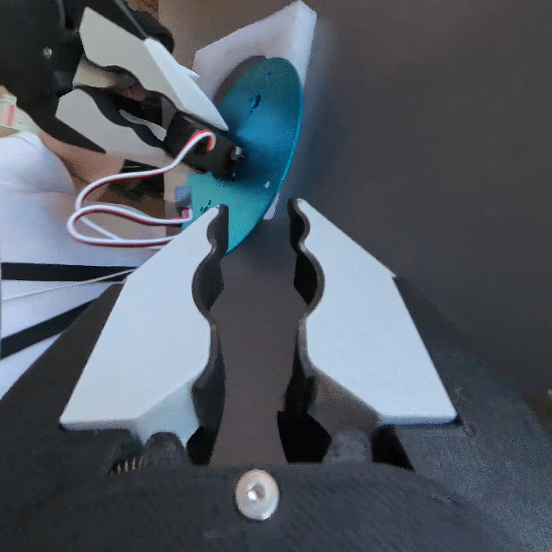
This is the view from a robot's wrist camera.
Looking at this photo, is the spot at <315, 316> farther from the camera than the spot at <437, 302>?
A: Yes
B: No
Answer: B: No
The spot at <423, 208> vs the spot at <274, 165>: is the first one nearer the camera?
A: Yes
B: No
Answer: A: Yes
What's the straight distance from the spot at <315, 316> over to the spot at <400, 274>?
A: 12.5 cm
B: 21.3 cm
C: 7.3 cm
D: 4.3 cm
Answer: C: 7.3 cm
